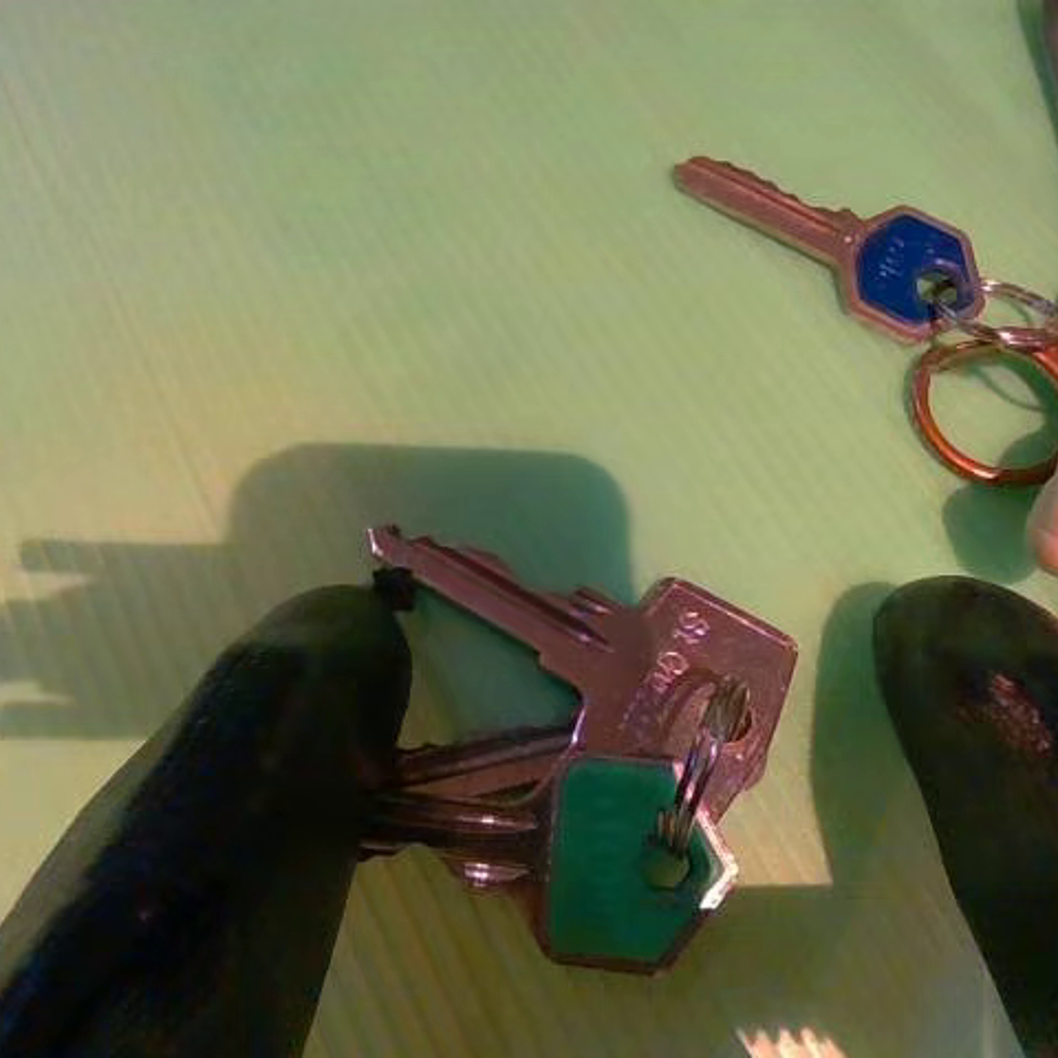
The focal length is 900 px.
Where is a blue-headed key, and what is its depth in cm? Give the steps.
Position in the image: (900, 258)
Opposite edges: (683, 162), (979, 310)
Size in the image = √((979 − 683)² + (310 − 162)²) = 331 px
Actual size ≈ 5.2 cm
Depth = focal length × actual size ÷ size in the image = 900 × 5.2 ÷ 331 = 14.1 cm
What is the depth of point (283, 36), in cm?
14.7
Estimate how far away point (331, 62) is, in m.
0.146
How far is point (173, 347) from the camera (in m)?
0.122
